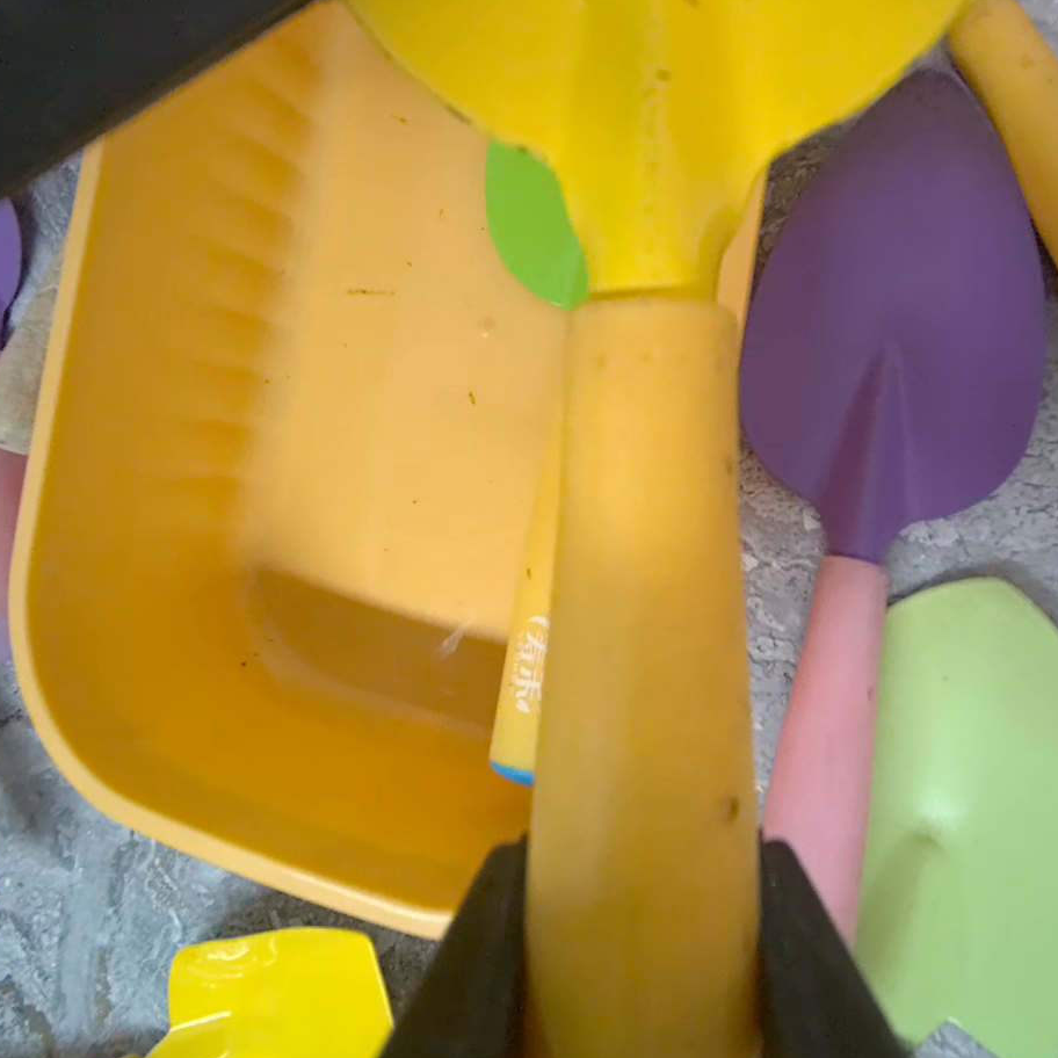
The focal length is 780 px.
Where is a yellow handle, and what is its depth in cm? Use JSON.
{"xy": [639, 1051], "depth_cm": 6.7}
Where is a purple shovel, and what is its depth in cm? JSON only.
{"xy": [895, 321], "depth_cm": 20.0}
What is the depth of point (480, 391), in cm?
23.0
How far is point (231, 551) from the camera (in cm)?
23.9
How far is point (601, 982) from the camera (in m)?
0.068
